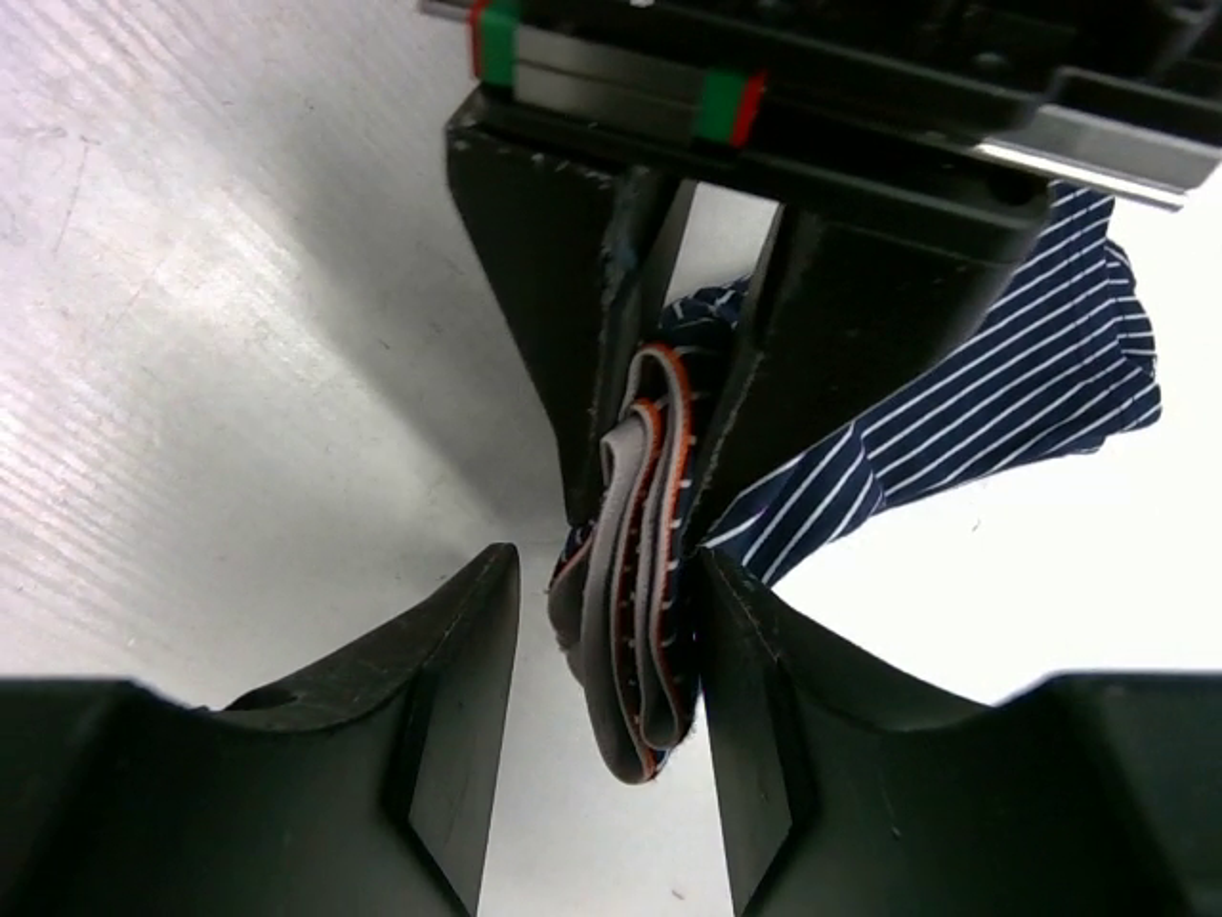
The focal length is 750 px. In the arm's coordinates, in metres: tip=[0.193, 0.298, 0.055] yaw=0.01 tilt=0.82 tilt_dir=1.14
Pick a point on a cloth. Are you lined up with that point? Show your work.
Cloth: pixel (1054, 377)
Where the gripper would land if it went straight down: (592, 550)
Error right in the picture ≈ 0.200 m
Error up in the picture ≈ 0.030 m
Picture right, in the arm's axes = (cos(yaw), sin(yaw)) = (cos(0.01), sin(0.01)) = (1.000, 0.010)
Picture up, in the arm's axes = (-sin(yaw), cos(yaw)) = (-0.010, 1.000)
Move = error right × picture right + error up × picture up = 0.200 × (1.000, 0.010) + 0.030 × (-0.010, 1.000) = (0.200, 0.032) m
Goal = tip + move = (0.193, 0.298) + (0.200, 0.032) = (0.393, 0.330) m
Distance to move = √(0.200² + 0.032²) = 0.203 m
Lined up (within 0.02 m)? 0.203 ≥ 0.02, so no
